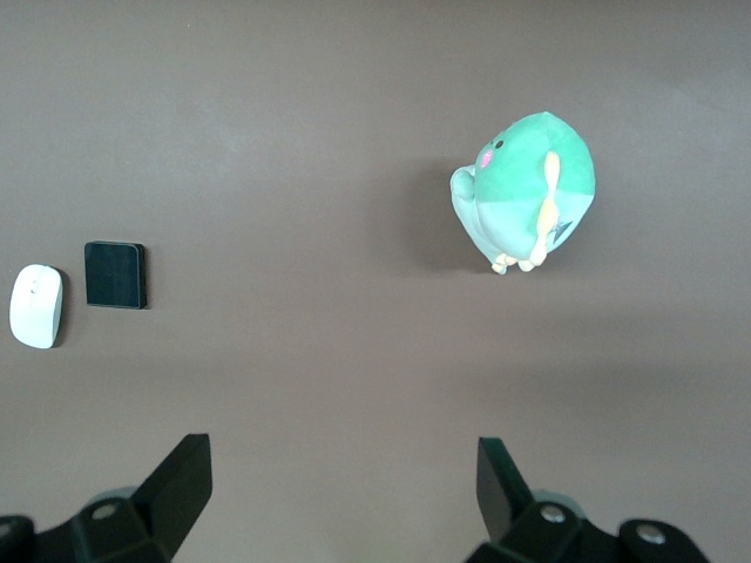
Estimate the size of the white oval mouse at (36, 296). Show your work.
Actual size ~ 11.1 cm
Edge pixels: (30, 345), (40, 265)
Apparent size = sqrt((40 - 30)**2 + (345 - 265)**2) = 81 px
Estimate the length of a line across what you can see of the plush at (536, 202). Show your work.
Actual size ~ 10.8 cm
Edge pixels: (489, 143), (566, 239)
Apparent size = sqrt((566 - 489)**2 + (239 - 143)**2) = 123 px
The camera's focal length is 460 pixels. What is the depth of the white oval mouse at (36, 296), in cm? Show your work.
Distance = focal length * actual size / apparent size = 460 * 11.1 / 81 = 63.0 cm
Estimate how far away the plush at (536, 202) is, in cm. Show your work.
Distance = focal length * actual size / apparent size = 460 * 10.8 / 123 = 40.4 cm
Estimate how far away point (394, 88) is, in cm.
53.6
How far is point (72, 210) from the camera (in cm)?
58.3
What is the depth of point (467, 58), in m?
0.526
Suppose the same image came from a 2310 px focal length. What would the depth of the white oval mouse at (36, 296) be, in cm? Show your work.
Distance = focal length * actual size / apparent size = 2310 * 11.1 / 81 = 316.6 cm
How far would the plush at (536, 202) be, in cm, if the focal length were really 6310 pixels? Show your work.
Distance = focal length * actual size / apparent size = 6310 * 10.8 / 123 = 554.0 cm
